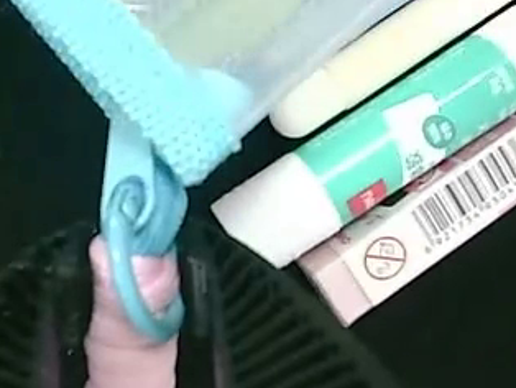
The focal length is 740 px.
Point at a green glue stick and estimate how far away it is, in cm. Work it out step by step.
Pixel: (321, 186)
Endpoints: (371, 98), (420, 173)
Size in pixels = sqrt((420 - 371)^2 + (173 - 98)^2) = 90 px
True size: about 2.0 cm
Distance from the camera = focal length * true size / size in pixels = 740 * 2.0 / 90 = 16.4 cm
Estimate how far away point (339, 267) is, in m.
0.167
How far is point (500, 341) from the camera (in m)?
0.193
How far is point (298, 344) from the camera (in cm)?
10.0
